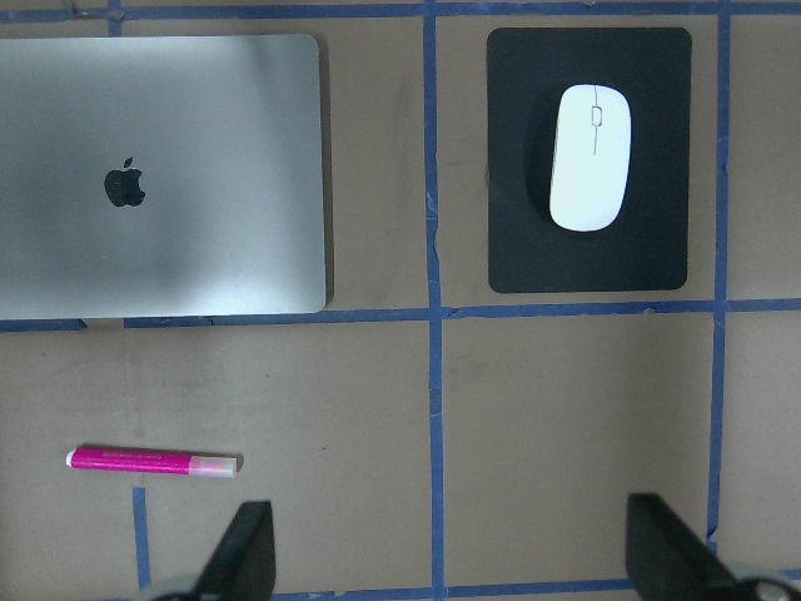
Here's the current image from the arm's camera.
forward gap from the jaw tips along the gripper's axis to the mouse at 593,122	12 inches
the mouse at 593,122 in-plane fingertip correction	5 inches to the right, then 6 inches up
